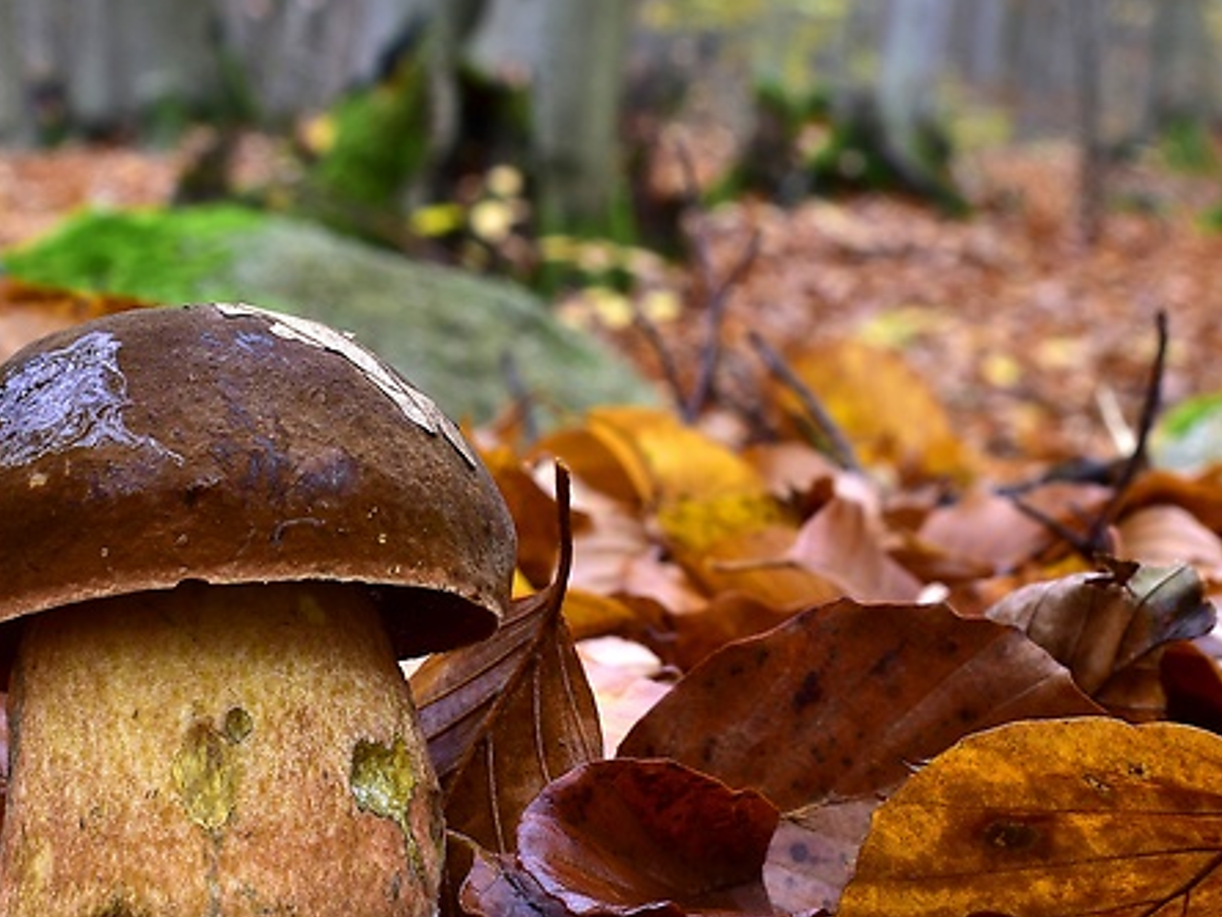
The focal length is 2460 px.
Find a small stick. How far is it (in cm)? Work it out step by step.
Position in the image: (1140, 439)
Endpoints: (1102, 546), (1168, 315)
Size in the image = √((1168 − 1102)² + (546 − 315)²) = 240 px
Actual size ≈ 5.3 cm
Depth = focal length × actual size / size in the image = 2460 × 5.3 / 240 = 54.3 cm
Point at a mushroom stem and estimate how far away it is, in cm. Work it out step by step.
Position in the image: (213, 794)
Endpoints: (9, 810), (433, 772)
Size in the image = √((433 − 9)² + (810 − 772)²) = 426 px
Actual size ≈ 6.2 cm
Depth = focal length × actual size / size in the image = 2460 × 6.2 / 426 = 35.8 cm
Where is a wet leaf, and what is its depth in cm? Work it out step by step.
Position in the image: (851, 700)
Endpoints: (626, 739), (1060, 667)
Size in the image = √((1060 − 626)² + (739 − 667)²) = 440 px
Actual size ≈ 6.9 cm
Depth = focal length × actual size / size in the image = 2460 × 6.9 / 440 = 38.6 cm
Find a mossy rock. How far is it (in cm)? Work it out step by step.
Position in the image: (345, 293)
Endpoints: (9, 254), (659, 397)
Size in the image = √((659 − 9)² + (397 − 254)²) = 666 px
Actual size ≈ 27.1 cm
Depth = focal length × actual size / size in the image = 2460 × 27.1 / 666 = 100.1 cm
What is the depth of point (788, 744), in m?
0.386
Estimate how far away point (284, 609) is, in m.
0.362
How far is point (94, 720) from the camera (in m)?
0.358
